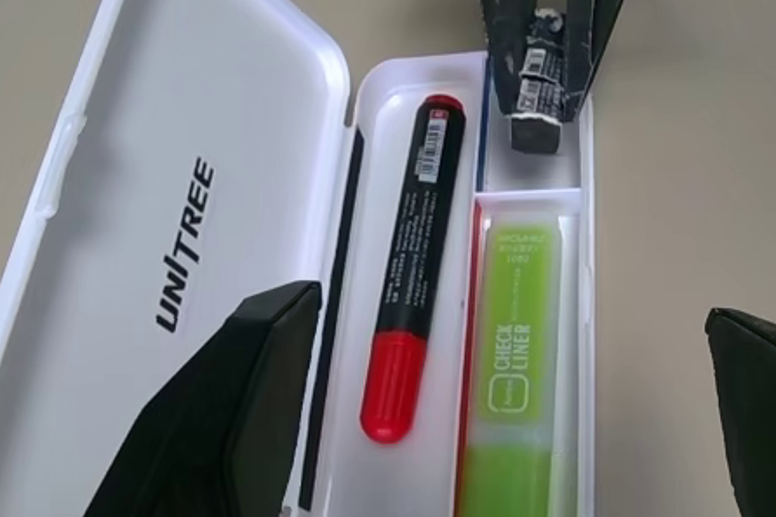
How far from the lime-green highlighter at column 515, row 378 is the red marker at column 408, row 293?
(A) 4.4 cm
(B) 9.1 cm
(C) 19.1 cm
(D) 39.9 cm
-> A
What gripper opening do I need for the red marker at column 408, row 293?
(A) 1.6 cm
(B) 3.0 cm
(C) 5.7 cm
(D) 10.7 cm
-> A
